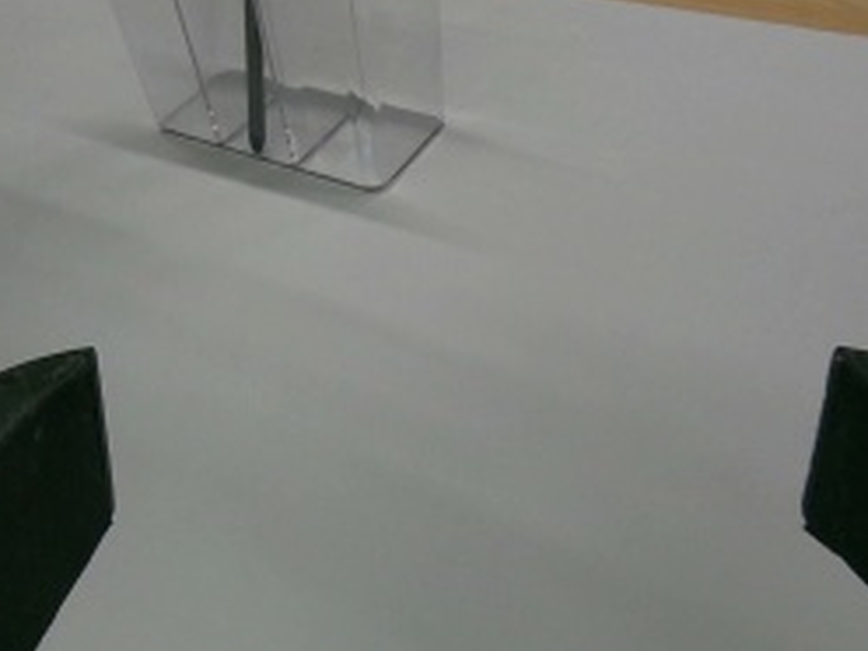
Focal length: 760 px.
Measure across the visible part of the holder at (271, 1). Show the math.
Physical size ≈ 13.2 cm
Edges: (131, 49), (439, 49)
Size in the image = 439 - 131 = 308 px
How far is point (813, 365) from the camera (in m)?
0.230
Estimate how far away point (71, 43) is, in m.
0.431
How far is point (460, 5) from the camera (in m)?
0.411
